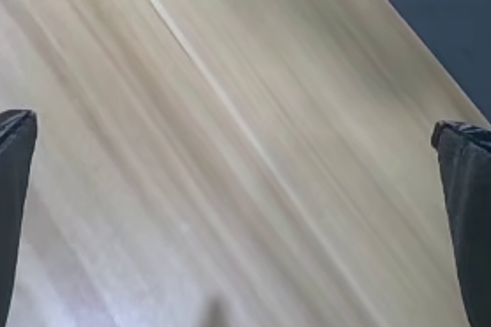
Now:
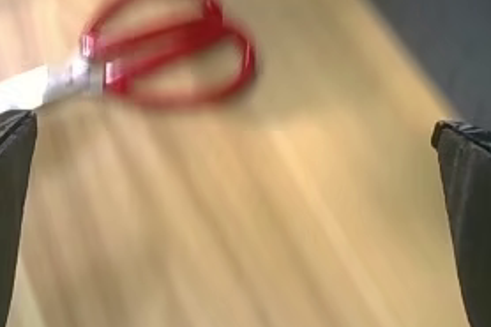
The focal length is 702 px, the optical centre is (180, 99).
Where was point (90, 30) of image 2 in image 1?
out of view
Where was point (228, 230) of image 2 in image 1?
[47, 30]
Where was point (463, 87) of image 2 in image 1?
out of view
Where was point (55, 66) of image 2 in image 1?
out of view
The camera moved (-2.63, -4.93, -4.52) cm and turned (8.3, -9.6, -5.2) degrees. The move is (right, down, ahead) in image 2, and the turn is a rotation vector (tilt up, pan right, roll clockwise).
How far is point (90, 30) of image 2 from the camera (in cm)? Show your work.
In image 1: out of view, so can't triangulate
Depth by eye ≈ 37.4 cm
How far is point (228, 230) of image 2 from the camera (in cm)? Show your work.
In image 1: (47, 30)
Lens distortion: small
Corrected for the turn = (47, 30) rotated by (-8.3, 9.6, 5.2) degrees = (169, 126)
Shift in y = 126 - 230 = -104 px
Pixels from centre = 126 - 99 = 27 px
Depth = (focal length · move down - pixels from centre · move ahead) / shift = (702 · (-4.93) - 27 · (-4.52)) / (-104) = (-3460.86 - (-122.04)) / (-104) = -3338.82 / (-104) = 32.1 cm
